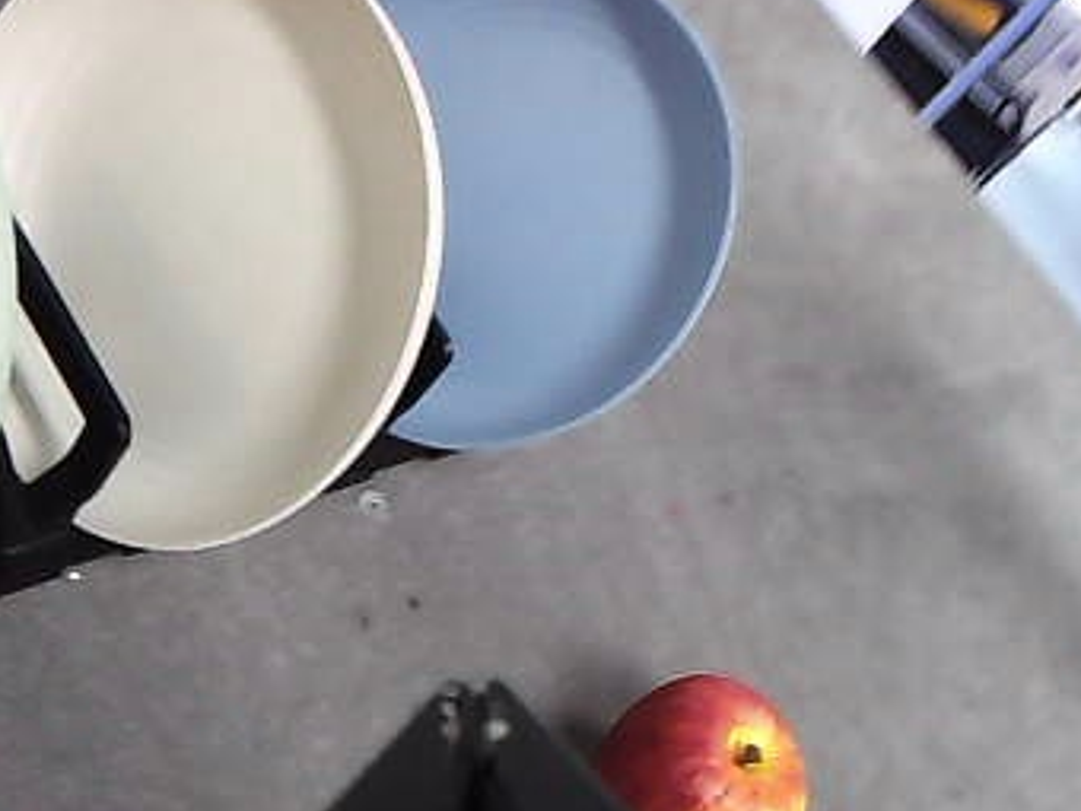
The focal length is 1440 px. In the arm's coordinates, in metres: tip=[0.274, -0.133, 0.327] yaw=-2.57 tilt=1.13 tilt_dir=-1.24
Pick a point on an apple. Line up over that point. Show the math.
Apple: at (707, 777)
Spot straight below the gripper: below the picture
Error right in the picture ≈ 0.219 m
Error up in the picture ≈ 0.170 m
Picture right, in the arm's axes = (cos(yaw), sin(yaw)) = (cos(-2.57), sin(-2.57)) = (-0.841, -0.541)
Picture up, in the arm's axes = (-sin(yaw), cos(yaw)) = (0.541, -0.841)
Move = error right × picture right + error up × picture up = 0.219 × (-0.841, -0.541) + 0.170 × (0.541, -0.841) = (-0.092, -0.261) m
Target = tip + move = (0.274, -0.133) + (-0.092, -0.261) = (0.182, -0.394) m
Length of the move = √((-0.092)² + (-0.261)²) = 0.277 m
Lined up to begin with (within 0.02 m)? 0.277 ≥ 0.02, so no
